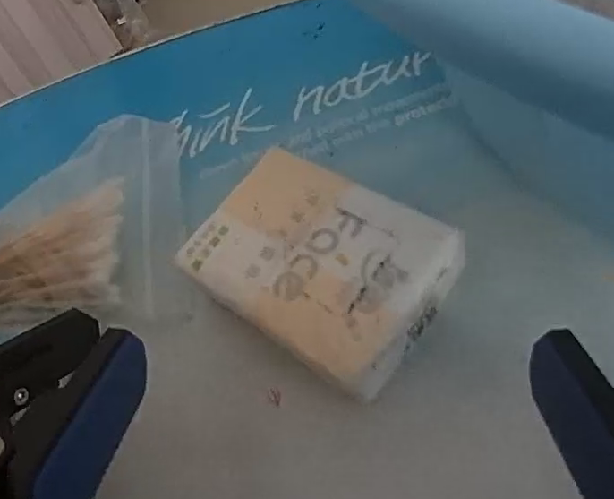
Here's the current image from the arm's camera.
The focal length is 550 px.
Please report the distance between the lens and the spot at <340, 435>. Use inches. 5.2 in
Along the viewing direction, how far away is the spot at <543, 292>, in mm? 133 mm
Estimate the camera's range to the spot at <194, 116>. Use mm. 213 mm
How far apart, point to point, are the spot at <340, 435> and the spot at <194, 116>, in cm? 13.9 cm
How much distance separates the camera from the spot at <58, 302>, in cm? 17.1 cm
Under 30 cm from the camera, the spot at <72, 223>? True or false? True
